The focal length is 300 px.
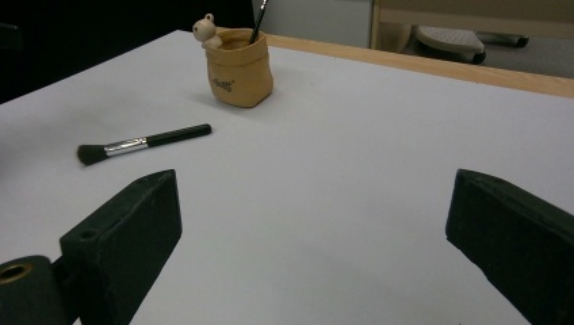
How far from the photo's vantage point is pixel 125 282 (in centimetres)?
6.5

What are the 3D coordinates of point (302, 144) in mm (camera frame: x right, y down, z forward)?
(17, -19, 313)

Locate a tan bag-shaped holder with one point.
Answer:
(240, 68)

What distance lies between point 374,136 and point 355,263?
15.0 cm

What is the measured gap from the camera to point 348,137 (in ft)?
1.024

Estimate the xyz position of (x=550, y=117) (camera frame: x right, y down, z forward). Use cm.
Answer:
(27.2, -4.6, 30.1)

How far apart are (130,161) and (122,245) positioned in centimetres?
29.2

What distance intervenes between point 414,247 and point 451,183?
3.01 inches

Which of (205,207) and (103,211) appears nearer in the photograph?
(103,211)

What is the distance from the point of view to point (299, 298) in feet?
0.630

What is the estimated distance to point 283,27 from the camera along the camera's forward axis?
1.631 metres

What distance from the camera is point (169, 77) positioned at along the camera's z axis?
1.560 feet

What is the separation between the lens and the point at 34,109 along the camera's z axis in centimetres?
44.4

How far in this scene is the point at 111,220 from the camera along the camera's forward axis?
0.064 meters

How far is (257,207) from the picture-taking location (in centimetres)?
25.4

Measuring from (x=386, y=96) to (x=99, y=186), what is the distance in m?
0.338

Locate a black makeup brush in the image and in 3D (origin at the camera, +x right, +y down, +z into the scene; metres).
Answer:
(142, 142), at (-0.163, -0.022, 0.332)

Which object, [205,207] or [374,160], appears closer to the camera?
[205,207]

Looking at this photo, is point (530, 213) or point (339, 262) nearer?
point (530, 213)
